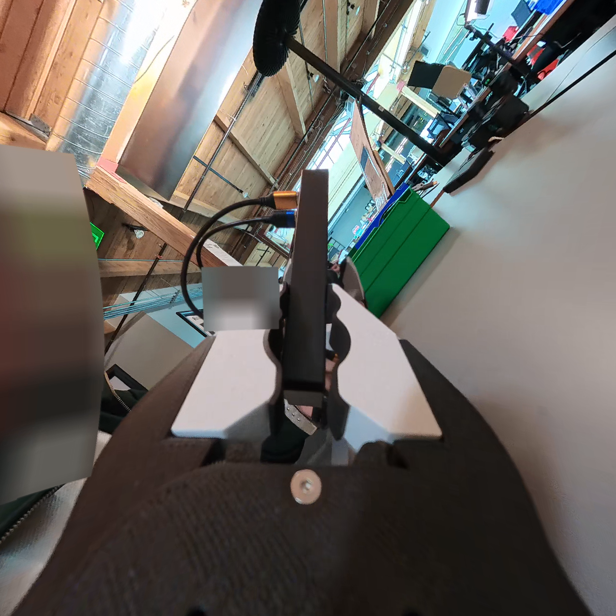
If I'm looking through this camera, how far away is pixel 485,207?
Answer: 0.37 metres
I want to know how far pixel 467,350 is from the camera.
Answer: 0.21 metres
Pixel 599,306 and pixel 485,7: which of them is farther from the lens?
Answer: Pixel 485,7
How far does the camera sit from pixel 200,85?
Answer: 2.09 metres
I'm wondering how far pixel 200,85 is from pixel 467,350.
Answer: 2.81 metres
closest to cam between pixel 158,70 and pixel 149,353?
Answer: Pixel 158,70
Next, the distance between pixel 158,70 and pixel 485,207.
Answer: 2.80 metres
